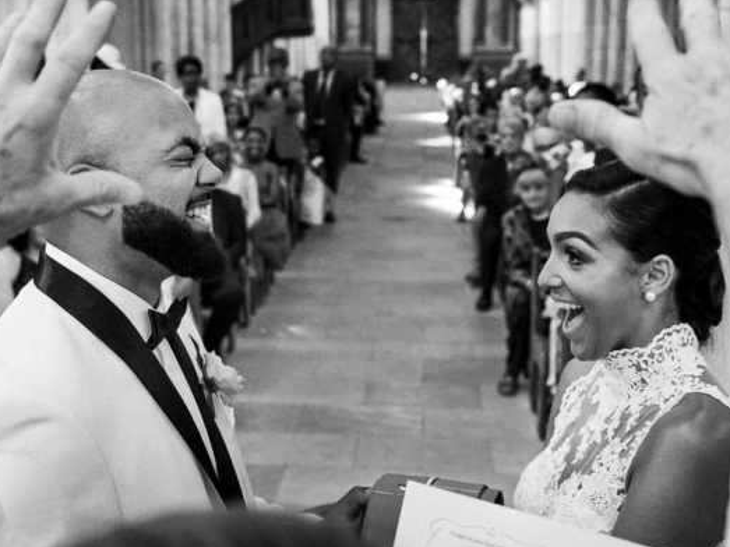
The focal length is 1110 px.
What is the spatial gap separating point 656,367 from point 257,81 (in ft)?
43.1

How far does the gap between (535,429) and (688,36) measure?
651 centimetres

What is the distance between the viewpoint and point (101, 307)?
223 centimetres

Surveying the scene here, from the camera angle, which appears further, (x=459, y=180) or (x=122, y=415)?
(x=459, y=180)

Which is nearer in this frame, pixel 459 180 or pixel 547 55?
pixel 459 180

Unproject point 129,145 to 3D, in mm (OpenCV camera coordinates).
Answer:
(-517, -280, 2420)

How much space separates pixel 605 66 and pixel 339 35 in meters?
20.2

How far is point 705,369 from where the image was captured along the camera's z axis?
217 cm

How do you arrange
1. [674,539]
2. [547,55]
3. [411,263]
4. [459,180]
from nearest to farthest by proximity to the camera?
[674,539], [411,263], [459,180], [547,55]

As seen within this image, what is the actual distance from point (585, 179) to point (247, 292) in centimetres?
790

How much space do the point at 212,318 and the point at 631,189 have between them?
20.8 ft

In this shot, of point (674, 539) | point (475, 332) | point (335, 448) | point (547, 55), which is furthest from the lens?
point (547, 55)

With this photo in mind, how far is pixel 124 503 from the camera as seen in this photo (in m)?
2.06

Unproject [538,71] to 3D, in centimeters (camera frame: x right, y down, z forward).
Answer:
(257, -300, 1648)

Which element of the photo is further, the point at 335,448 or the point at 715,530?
the point at 335,448

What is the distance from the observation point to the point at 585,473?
2.21m

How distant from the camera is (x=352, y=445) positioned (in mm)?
7031

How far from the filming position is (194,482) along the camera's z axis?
7.16ft

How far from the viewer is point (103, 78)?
2480 mm

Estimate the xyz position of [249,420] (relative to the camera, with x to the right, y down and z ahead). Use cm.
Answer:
(-79, 101, 755)

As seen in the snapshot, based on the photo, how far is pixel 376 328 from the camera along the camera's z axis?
32.7 ft

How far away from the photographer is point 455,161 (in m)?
19.9

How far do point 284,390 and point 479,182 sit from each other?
9.60 feet
